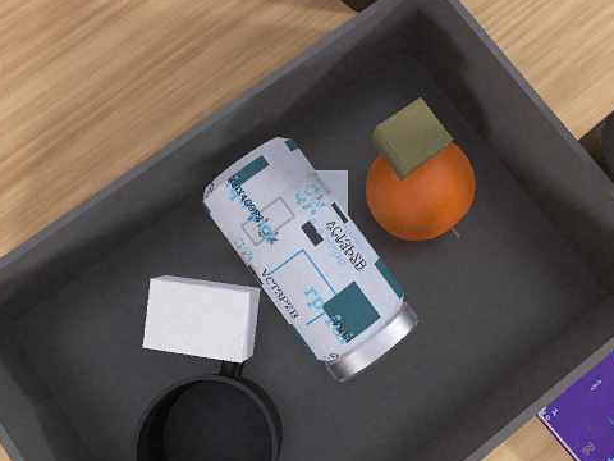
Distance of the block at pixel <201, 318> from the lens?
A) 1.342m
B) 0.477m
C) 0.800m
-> B) 0.477m
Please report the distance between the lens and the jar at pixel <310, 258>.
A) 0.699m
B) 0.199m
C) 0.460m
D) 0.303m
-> C) 0.460m
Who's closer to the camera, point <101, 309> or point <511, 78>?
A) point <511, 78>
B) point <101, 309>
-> A) point <511, 78>
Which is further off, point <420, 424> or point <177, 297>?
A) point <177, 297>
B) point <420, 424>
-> B) point <420, 424>
